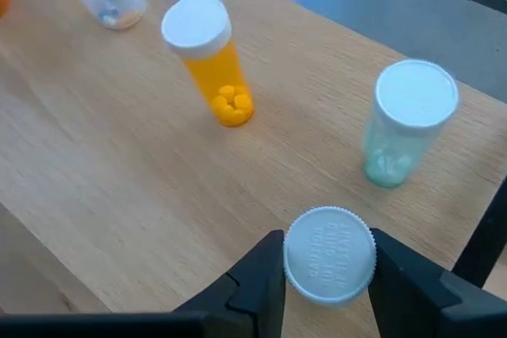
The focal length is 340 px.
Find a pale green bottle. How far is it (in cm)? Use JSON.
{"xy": [405, 128], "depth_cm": 10.5}
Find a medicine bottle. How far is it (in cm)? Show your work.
Position in the image: (330, 270)
Opposite edges: (330, 206), (330, 304)
Apparent span = 304 - 206 = 98 px
Actual span ~ 2.6 cm
Distance = focal length * actual span / apparent span = 340 * 2.6 / 98 = 9.0 cm
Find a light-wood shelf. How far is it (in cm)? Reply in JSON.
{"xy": [85, 196], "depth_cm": 17.4}
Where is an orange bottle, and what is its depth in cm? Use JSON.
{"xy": [209, 64], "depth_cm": 13.4}
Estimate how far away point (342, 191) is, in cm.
16.4
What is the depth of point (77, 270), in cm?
16.1
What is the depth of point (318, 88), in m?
0.185
